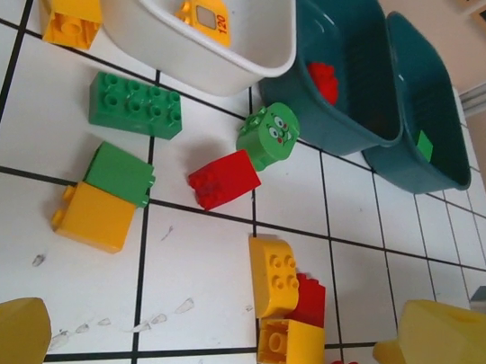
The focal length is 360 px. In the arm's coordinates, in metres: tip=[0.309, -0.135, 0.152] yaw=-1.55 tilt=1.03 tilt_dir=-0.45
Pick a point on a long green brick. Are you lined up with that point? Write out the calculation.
Long green brick: at (134, 104)
Where the gripper would land, going straight down: (70, 327)
Error right in the image ≈ 0.013 m
Error up in the image ≈ 0.143 m
Image right, in the arm's axes = (cos(yaw), sin(yaw)) = (cos(-1.55), sin(-1.55)) = (0.021, -1.000)
Image up, in the arm's axes = (-sin(yaw), cos(yaw)) = (1.000, 0.021)
Move = error right × image right + error up × image up = 0.013 × (0.021, -1.000) + 0.143 × (1.000, 0.021) = (0.143, -0.010) m
Goal = tip + move = (0.309, -0.135) + (0.143, -0.010) = (0.452, -0.145) m
Distance to move = √(0.143² + (-0.010)²) = 0.143 m
Lined up (within 0.02 m)? 0.143 ≥ 0.02, so no
